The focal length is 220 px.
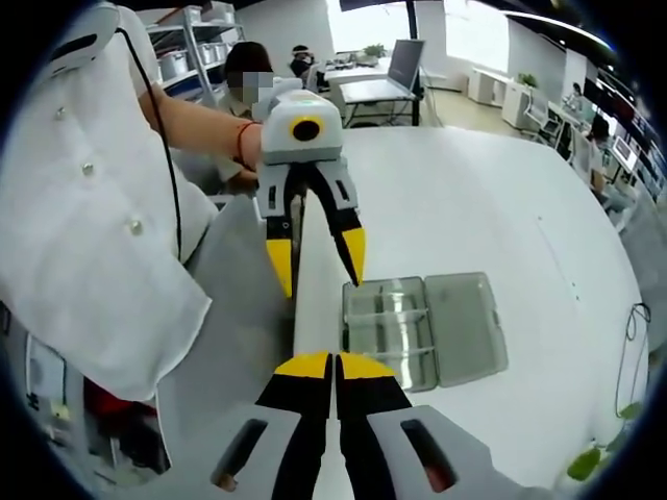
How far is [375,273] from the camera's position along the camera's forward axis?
1.183 ft

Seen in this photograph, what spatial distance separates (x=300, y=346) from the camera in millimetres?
306

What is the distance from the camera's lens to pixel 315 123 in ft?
0.511

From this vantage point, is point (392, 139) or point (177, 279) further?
point (392, 139)

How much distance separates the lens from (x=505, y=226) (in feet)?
1.228

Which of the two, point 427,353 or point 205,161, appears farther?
point 205,161

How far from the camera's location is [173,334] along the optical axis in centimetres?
17.7

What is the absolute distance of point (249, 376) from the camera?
24.7 centimetres

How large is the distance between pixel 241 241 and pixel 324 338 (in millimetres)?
189

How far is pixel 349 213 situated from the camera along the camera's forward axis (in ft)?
0.643

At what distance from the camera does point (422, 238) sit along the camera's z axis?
0.388 metres

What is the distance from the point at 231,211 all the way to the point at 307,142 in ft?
0.600

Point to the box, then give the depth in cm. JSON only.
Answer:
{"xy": [417, 328], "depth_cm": 29.4}

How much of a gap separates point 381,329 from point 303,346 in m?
0.118

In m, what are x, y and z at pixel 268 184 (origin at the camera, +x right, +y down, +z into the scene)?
(-0.060, -0.064, 0.187)

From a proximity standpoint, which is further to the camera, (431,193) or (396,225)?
(431,193)

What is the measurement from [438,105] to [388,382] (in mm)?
4069

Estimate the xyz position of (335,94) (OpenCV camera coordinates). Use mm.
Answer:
(8, -1829, 2029)
